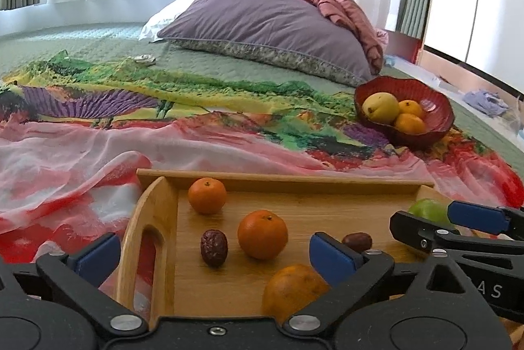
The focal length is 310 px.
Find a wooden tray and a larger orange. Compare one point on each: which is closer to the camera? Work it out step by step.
Wooden tray: pixel (335, 206), depth ≈ 30.3 cm
Larger orange: pixel (262, 235), depth ≈ 22.7 cm
Compare the depths: 22.7 < 30.3
Answer: larger orange
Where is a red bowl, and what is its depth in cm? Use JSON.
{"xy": [439, 116], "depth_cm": 48.3}
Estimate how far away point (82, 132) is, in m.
0.367
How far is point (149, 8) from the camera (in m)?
1.396
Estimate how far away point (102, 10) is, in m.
1.382
